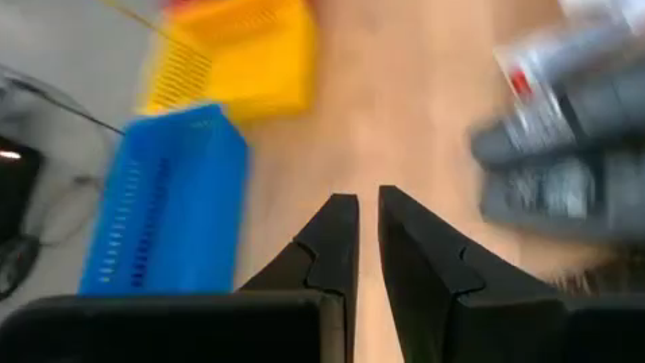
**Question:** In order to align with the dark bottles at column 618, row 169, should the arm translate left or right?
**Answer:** I'm going with right.

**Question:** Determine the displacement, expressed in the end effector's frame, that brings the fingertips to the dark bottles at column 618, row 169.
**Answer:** Go 147 millimeters to the right, 46 millimeters down and 114 millimeters forward.

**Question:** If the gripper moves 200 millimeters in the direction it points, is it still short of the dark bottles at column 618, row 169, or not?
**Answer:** Nope

